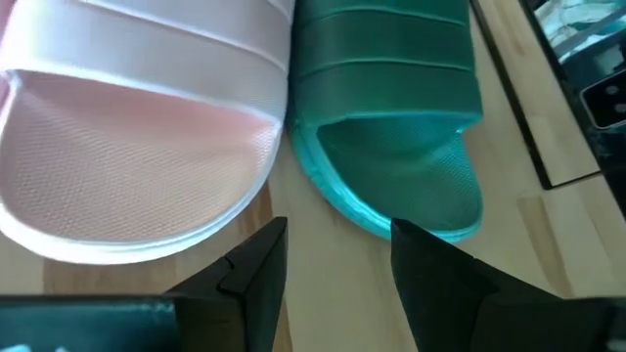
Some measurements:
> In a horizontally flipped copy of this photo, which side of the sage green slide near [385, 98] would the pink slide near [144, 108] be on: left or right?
right
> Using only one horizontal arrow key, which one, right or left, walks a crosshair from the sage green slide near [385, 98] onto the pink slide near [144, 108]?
left
